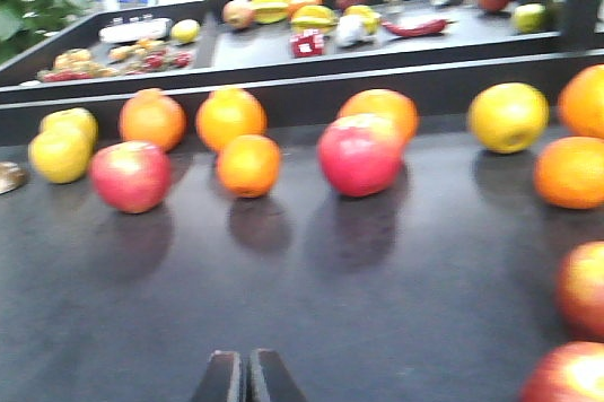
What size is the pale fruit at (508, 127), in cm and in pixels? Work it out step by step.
Actual size ≈ 8.3 cm
Edge pixels: (508, 82), (508, 153)
Size in pixels = 153 - 82 = 71 px
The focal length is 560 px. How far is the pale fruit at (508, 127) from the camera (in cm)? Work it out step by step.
Depth = focal length × actual size / size in pixels = 560 × 8.3 / 71 = 65.5 cm
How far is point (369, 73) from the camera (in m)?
0.84
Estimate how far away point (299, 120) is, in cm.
89.1
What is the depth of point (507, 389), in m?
0.40
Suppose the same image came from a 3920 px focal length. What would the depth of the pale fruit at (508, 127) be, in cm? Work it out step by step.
Depth = focal length × actual size / size in pixels = 3920 × 8.3 / 71 = 458.3 cm
